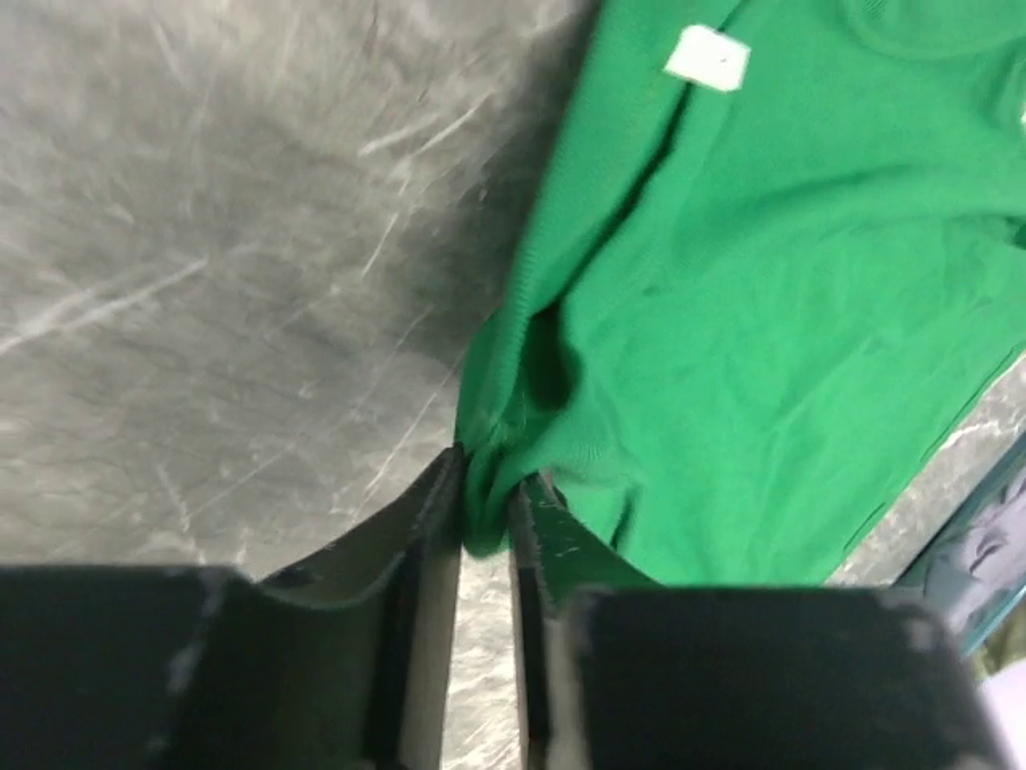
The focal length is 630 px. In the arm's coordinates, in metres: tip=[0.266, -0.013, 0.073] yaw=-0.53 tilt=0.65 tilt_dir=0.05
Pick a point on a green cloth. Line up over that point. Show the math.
Green cloth: pixel (767, 295)
Spot straight below the gripper: (381, 352)
Gap right in the picture ≈ 0.175 m
Gap up in the picture ≈ -0.014 m (as if seen from straight overhead; perspective puts the point's pixel above the landing spot)
Picture right, in the arm's axes = (cos(yaw), sin(yaw)) = (cos(-0.53), sin(-0.53)) = (0.863, -0.506)
Picture up, in the arm's axes = (-sin(yaw), cos(yaw)) = (0.506, 0.863)
Move = gap right × picture right + gap up × picture up = 0.175 × (0.863, -0.506) + (-0.014) × (0.506, 0.863) = (0.144, -0.101) m
Goal = tip + move = (0.266, -0.013) + (0.144, -0.101) = (0.410, -0.114) m
Length of the move = √(0.144² + (-0.101)²) = 0.176 m
Already lined up (within 0.02 m)? 0.176 ≥ 0.02, so no
